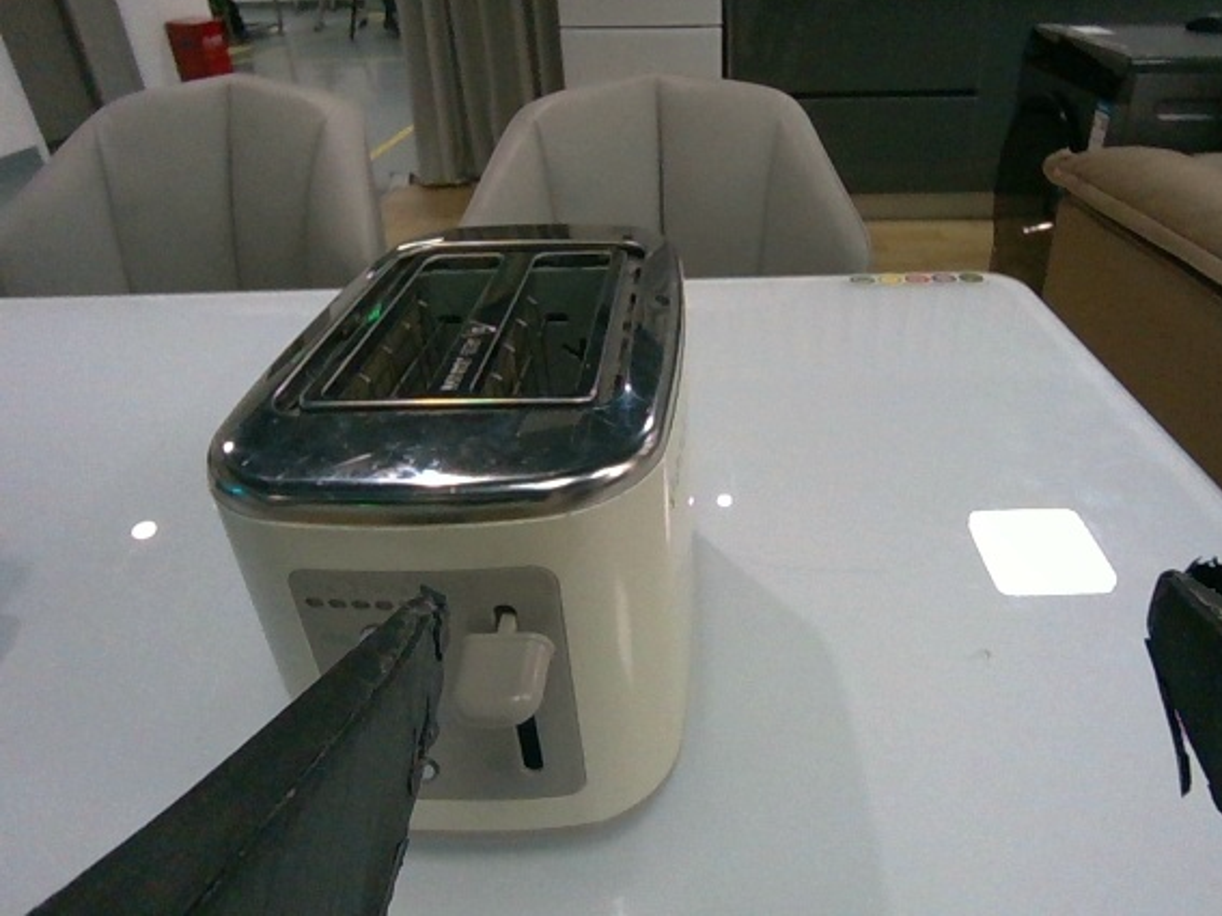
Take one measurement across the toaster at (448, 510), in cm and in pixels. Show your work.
True size: about 27.2 cm
Opposite edges: (442, 234), (457, 831)
Apparent size = sqrt((457 - 442)^2 + (831 - 234)^2) = 597 px
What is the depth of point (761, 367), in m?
0.717
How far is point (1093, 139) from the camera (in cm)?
189.7
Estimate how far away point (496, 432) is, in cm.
27.4
